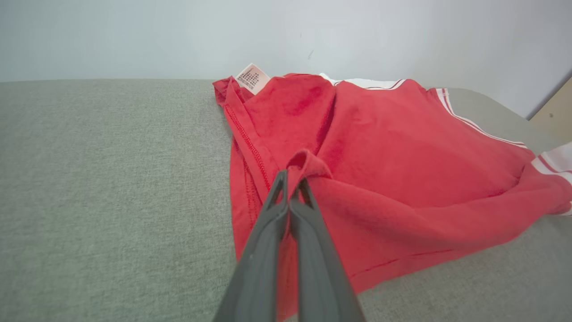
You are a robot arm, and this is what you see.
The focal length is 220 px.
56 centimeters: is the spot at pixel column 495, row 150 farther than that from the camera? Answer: No.
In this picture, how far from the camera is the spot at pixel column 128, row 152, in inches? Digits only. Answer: 7
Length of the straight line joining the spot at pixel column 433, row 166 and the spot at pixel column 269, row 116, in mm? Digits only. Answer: 196
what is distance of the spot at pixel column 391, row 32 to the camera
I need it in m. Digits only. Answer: 0.53
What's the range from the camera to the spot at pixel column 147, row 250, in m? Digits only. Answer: 0.13
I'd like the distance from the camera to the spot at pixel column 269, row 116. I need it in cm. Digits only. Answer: 23
